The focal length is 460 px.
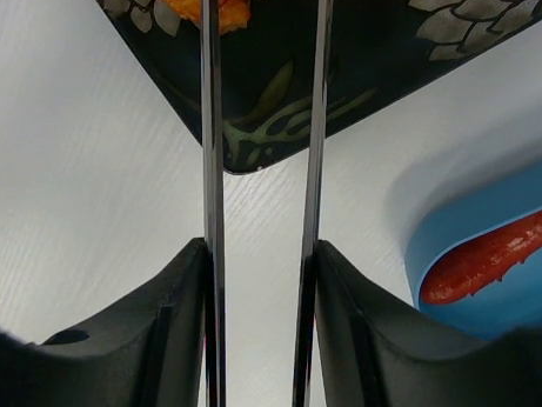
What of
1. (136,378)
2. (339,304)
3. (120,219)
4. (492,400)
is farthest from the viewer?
(120,219)

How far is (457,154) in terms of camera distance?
0.793 feet

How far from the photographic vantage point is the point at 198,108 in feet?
0.728

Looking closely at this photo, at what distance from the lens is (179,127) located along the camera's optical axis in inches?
9.83

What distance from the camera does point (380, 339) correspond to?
7.1cm

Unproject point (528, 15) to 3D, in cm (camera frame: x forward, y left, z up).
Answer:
(18.6, -10.6, 7.7)

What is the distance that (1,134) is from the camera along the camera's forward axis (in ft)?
0.857

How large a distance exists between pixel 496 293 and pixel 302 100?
6.49 inches

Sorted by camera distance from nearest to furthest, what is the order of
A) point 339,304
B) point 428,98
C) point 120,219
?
point 339,304
point 428,98
point 120,219

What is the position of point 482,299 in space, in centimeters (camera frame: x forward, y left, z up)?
(27.6, -12.6, -5.7)

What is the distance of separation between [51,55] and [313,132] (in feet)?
0.474

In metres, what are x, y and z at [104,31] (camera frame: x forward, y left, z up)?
(0.229, 0.085, 0.088)

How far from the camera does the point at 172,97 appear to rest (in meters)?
0.218

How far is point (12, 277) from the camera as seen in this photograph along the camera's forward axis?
309 millimetres

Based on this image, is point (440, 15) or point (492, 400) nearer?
point (492, 400)

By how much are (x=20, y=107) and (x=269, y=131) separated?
143mm

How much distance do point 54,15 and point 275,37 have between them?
0.114 m

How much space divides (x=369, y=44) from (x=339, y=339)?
15.6 centimetres

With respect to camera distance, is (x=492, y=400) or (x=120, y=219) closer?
(x=492, y=400)

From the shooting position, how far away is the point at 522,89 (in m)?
0.224

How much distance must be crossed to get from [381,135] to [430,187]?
4.1 centimetres

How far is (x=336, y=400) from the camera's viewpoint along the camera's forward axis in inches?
3.92

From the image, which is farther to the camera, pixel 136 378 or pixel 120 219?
pixel 120 219
